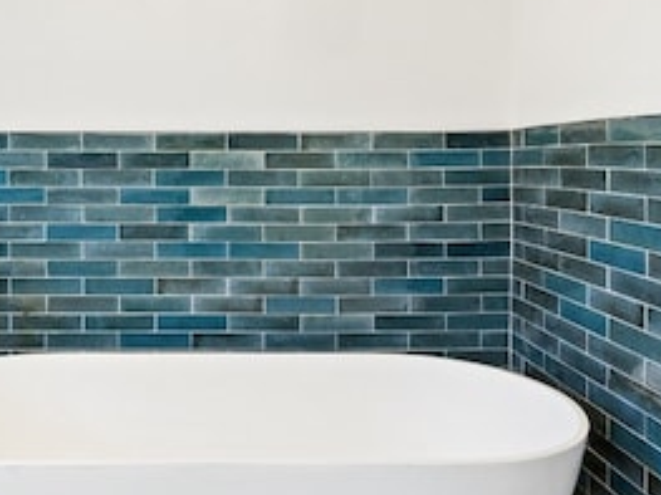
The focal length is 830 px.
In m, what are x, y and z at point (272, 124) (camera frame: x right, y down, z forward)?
(-0.20, -0.41, 2.72)

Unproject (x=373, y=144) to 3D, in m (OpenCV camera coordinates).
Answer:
(0.13, -0.35, 2.76)

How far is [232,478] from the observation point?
163 cm

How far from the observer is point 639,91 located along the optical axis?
197cm

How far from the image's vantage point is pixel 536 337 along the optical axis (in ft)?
8.80

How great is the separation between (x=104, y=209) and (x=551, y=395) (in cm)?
146

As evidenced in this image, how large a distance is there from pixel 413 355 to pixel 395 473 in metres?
1.04

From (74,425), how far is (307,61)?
1.37 meters

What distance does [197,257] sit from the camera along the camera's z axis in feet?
8.92

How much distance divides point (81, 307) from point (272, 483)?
4.23 feet

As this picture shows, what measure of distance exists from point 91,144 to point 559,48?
4.81ft

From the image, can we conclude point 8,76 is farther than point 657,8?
Yes

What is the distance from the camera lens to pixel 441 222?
2.82 m

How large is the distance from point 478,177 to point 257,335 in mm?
907

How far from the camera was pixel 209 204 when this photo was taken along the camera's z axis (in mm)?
2703

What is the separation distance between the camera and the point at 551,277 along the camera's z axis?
8.32 feet

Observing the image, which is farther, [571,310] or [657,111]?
[571,310]

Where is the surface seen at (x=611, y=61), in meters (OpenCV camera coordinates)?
(0.68, -0.46, 2.11)

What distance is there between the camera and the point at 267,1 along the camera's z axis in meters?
2.67

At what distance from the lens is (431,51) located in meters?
2.77
